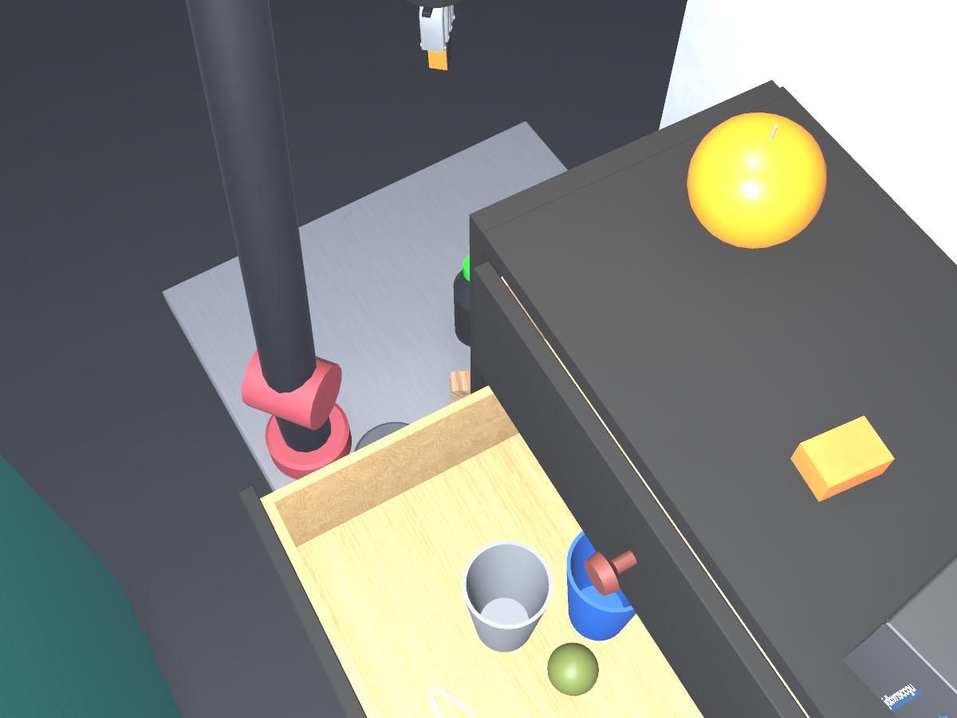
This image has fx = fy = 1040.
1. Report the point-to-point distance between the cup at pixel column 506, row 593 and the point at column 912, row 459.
35.8 cm
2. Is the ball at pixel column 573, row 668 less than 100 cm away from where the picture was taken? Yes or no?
yes
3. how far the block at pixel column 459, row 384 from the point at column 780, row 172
56.1 cm
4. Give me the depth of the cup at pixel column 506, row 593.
83.9 cm
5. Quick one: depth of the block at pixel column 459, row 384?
111.5 cm
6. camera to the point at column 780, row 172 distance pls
60.8 cm
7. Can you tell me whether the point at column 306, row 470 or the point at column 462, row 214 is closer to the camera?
the point at column 306, row 470
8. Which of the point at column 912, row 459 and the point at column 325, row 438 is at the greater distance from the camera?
the point at column 325, row 438
